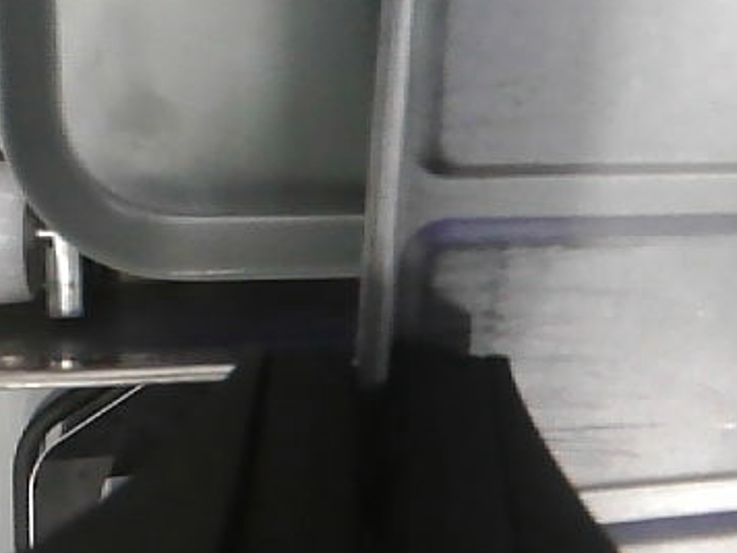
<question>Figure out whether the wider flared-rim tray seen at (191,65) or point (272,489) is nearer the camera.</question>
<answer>Point (272,489) is the nearer one.</answer>
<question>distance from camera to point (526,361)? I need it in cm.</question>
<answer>Roughly 14.3 cm.</answer>
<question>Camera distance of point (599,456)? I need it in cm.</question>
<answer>It's about 15.3 cm away.</answer>
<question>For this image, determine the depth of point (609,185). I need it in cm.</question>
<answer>Depth: 13.7 cm.</answer>
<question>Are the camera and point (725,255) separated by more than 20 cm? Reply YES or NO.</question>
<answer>NO</answer>
